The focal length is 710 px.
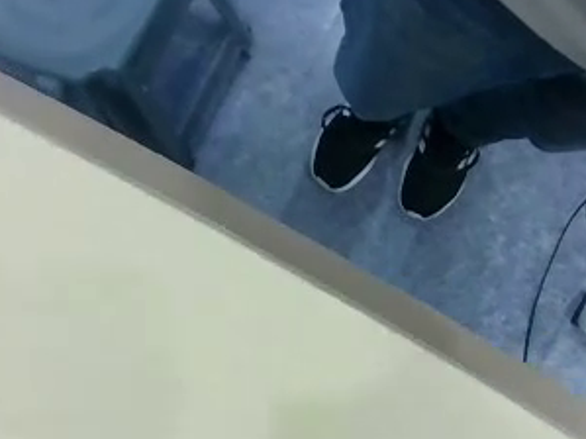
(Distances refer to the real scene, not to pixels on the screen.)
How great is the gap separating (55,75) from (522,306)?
78.4 centimetres

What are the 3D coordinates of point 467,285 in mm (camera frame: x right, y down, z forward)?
(283, 100, 1131)

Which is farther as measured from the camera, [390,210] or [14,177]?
[390,210]

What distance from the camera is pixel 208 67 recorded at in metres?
1.070

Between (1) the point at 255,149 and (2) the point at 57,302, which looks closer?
(2) the point at 57,302

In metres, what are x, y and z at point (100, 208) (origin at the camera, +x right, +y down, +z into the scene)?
(-0.048, -0.003, 0.174)

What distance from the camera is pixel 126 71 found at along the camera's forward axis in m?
0.824

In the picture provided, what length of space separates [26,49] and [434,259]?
2.265ft

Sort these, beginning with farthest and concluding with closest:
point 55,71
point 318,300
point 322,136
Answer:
point 322,136
point 55,71
point 318,300

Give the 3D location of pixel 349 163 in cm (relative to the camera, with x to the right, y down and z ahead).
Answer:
(8.8, -8.6, 109.3)

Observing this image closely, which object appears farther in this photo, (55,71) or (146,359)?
(55,71)

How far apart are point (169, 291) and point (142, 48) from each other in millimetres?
709

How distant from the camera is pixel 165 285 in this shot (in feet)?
0.562

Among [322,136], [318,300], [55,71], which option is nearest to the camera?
[318,300]

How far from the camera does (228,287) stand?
170 millimetres

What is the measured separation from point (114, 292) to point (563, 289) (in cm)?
107.3

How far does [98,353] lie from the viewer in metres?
0.171

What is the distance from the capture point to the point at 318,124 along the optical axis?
1155 millimetres

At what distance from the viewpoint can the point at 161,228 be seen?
173 millimetres

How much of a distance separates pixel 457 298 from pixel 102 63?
2.167 ft

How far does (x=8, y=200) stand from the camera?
0.576 feet

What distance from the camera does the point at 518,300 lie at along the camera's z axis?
112.0 centimetres

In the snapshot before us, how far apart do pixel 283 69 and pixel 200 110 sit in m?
0.159
